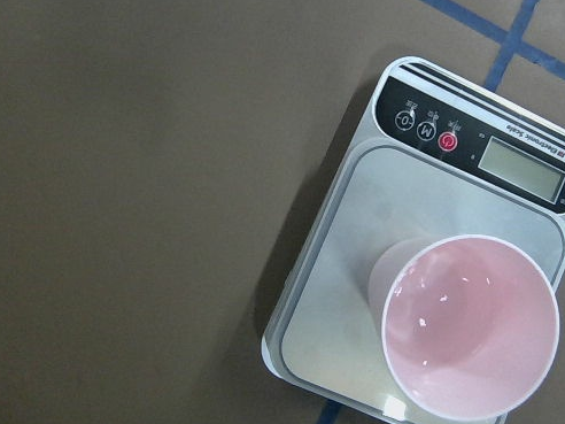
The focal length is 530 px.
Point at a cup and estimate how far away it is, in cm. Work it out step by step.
Location: (465, 308)
Edges: (383, 345), (556, 302)
Size in the image = sqrt((556 - 383)**2 + (345 - 302)**2) = 178 px
True size ~ 9.8 cm
Distance = focal length * true size / size in the image = 530 * 9.8 / 178 = 29.2 cm
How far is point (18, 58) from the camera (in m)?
0.311
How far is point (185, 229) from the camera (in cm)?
32.0
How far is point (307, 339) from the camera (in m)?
0.302
